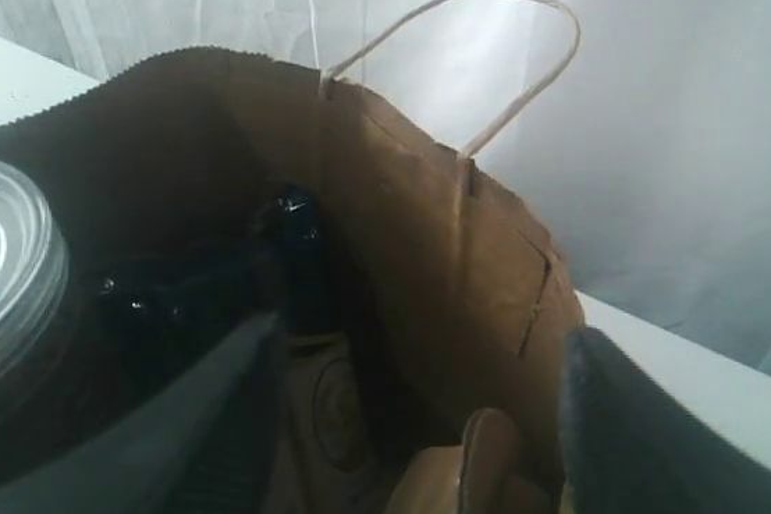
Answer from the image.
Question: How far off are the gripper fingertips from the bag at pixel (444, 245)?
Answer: My estimate: 5 in.

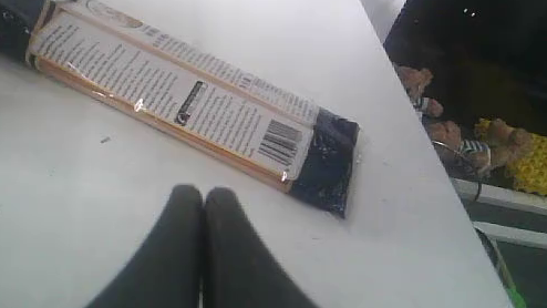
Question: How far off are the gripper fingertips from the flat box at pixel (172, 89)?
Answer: My estimate: 10 in.

